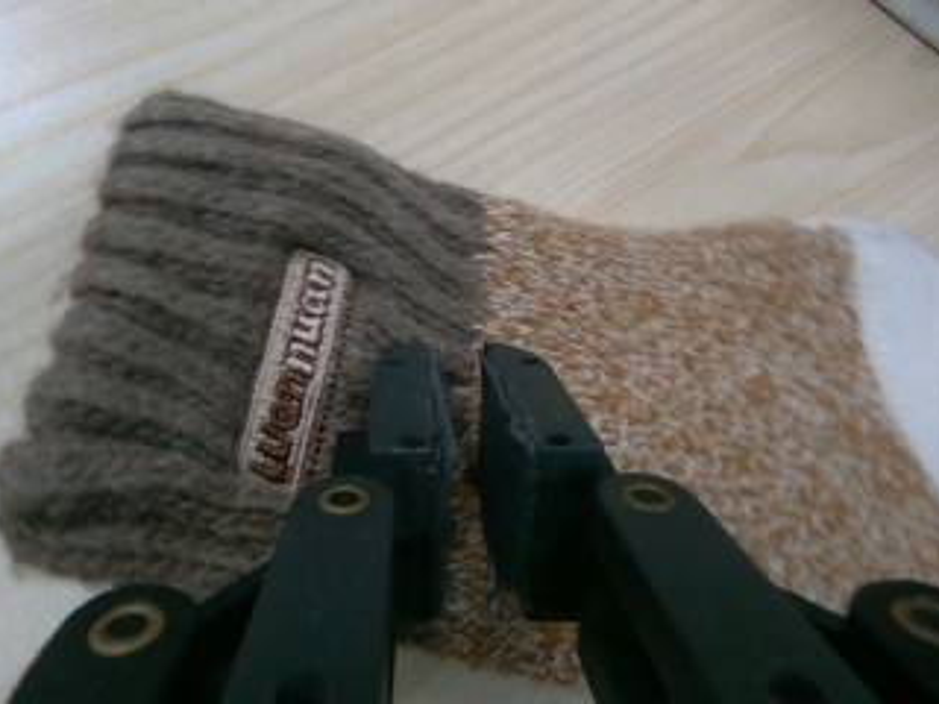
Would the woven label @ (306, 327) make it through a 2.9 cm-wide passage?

yes

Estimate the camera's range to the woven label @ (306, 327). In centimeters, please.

approx. 11.5 cm

